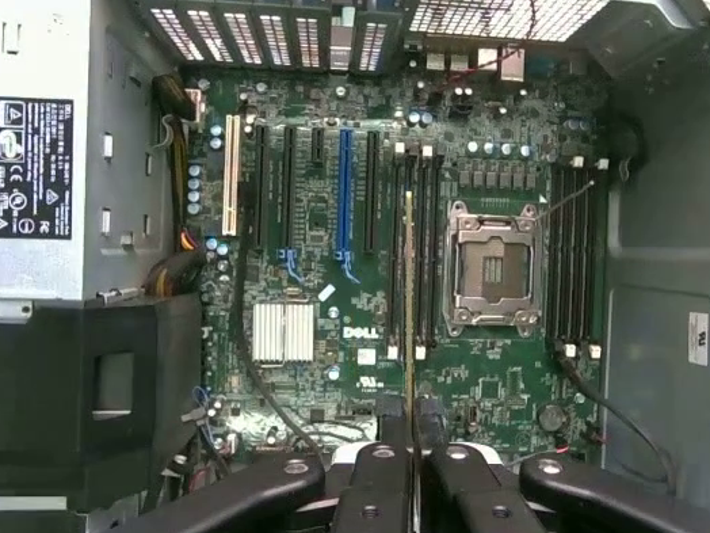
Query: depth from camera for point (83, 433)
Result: 25.5cm
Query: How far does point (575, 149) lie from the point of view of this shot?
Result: 40.6cm
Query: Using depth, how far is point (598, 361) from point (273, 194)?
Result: 28.4cm
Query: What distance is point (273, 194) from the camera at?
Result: 39.8cm
